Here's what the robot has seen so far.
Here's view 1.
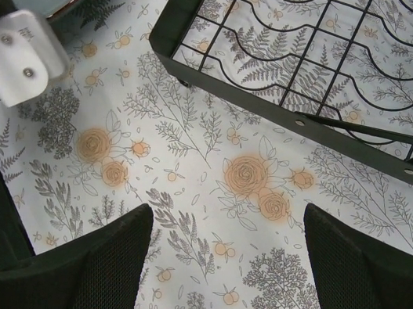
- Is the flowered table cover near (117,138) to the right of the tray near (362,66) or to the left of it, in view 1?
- left
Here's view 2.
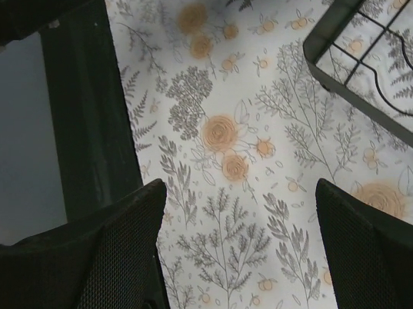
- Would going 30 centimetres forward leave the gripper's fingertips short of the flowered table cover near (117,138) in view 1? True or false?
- false
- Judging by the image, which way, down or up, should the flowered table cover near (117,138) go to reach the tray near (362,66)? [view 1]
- up
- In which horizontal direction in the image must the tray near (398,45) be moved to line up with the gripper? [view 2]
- left
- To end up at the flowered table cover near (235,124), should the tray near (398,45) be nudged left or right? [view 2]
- left
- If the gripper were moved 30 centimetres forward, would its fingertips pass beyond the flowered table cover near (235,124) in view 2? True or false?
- true
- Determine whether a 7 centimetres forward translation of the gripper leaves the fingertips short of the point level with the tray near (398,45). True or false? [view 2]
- true
